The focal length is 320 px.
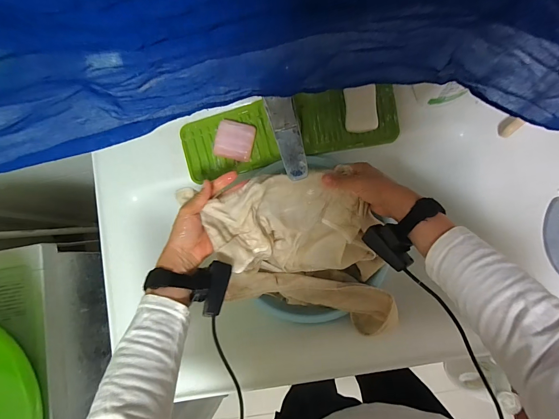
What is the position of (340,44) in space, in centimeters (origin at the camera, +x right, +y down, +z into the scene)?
(4.4, -12.0, 23.4)

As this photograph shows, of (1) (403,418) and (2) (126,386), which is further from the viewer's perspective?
(1) (403,418)

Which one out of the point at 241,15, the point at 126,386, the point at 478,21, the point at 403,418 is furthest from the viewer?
the point at 403,418

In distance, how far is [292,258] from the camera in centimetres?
54.2

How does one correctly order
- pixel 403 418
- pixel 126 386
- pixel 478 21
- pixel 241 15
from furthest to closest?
pixel 403 418 > pixel 126 386 > pixel 478 21 > pixel 241 15

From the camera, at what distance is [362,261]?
21.13 inches

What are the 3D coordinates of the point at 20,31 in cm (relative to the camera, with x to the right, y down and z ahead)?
(-13.2, -9.0, 16.1)

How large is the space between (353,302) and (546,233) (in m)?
0.320

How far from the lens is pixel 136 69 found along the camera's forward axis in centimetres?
19.6

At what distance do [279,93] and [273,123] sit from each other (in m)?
0.132

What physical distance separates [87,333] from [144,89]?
0.518 m

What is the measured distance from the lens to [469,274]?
34.2 centimetres

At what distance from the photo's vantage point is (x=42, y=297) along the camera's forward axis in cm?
48.3

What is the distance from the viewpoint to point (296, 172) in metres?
0.439

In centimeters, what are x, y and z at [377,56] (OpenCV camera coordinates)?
(7.7, -12.0, 25.1)

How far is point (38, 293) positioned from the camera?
0.482m

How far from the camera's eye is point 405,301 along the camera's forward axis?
0.553m

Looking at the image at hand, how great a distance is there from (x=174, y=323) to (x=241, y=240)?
0.147 meters

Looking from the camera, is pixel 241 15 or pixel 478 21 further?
pixel 478 21

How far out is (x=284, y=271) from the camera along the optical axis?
543 mm

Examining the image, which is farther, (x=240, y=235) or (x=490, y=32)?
(x=240, y=235)

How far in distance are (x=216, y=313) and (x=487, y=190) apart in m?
0.488

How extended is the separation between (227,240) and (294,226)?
0.124 metres
